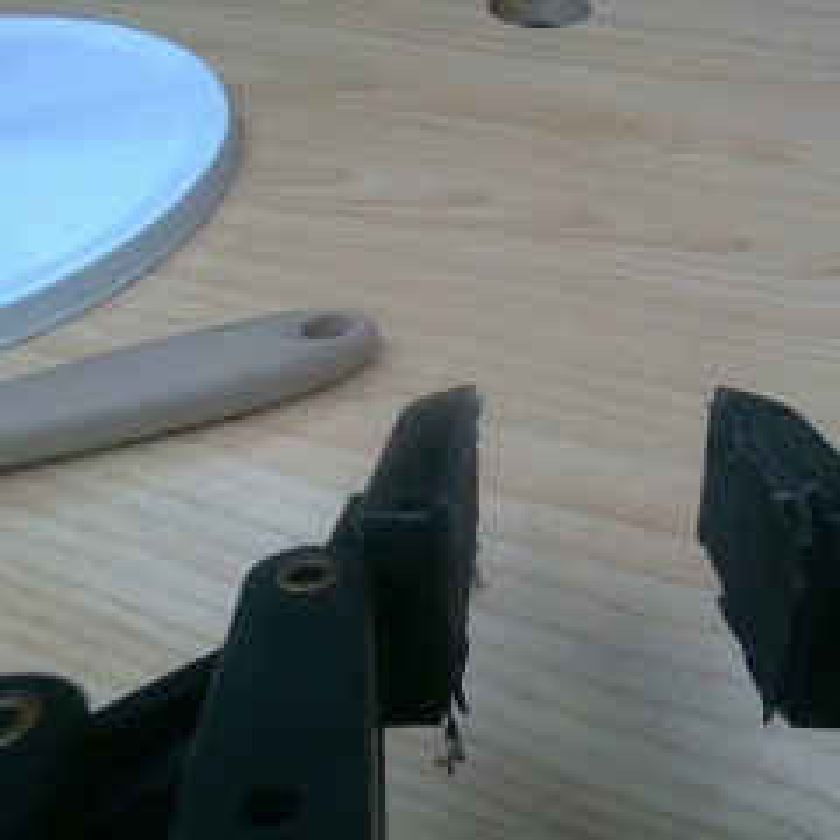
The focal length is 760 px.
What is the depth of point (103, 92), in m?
0.28
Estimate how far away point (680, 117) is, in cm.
29.2
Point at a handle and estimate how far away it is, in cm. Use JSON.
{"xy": [211, 376], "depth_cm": 17.7}
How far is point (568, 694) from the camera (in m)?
0.14
